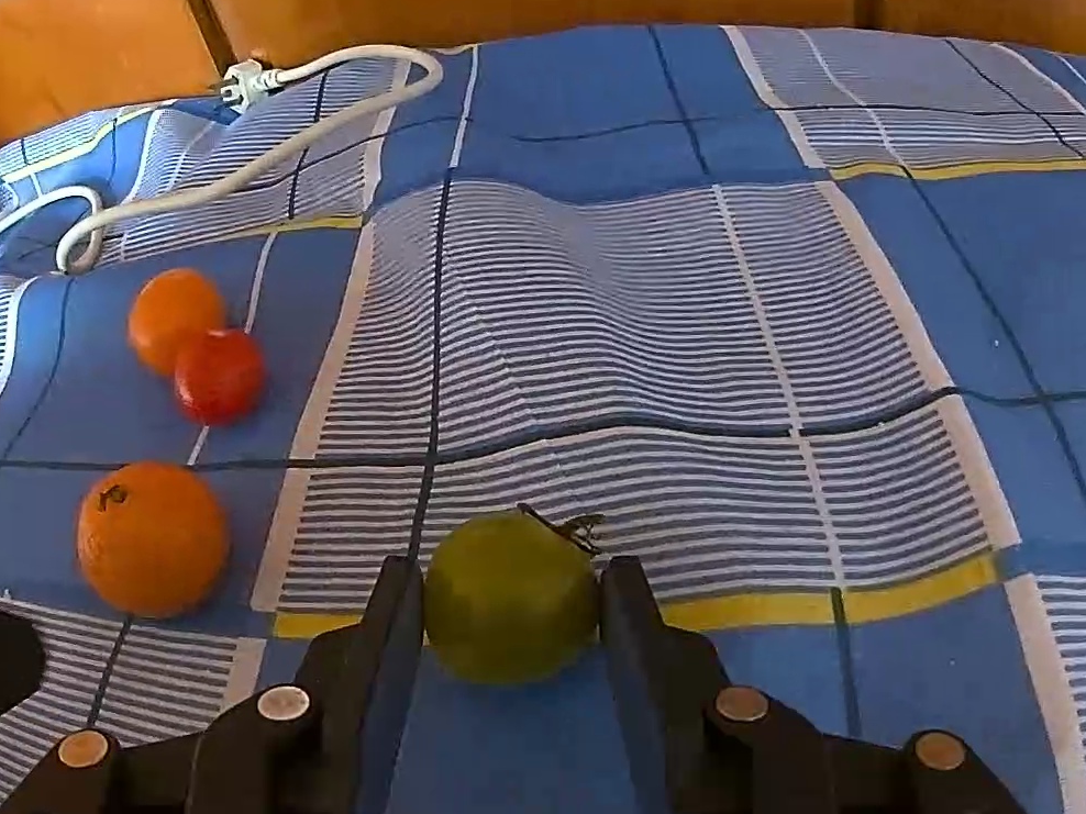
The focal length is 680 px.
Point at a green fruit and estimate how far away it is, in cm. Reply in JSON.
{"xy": [511, 598], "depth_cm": 11.2}
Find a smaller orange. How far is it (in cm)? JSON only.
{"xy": [176, 318], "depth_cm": 19.8}
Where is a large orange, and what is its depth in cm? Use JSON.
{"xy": [152, 537], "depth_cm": 13.5}
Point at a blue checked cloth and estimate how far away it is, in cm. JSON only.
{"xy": [855, 343], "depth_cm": 16.3}
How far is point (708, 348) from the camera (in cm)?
17.4
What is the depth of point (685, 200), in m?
0.218
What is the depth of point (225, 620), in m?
0.147
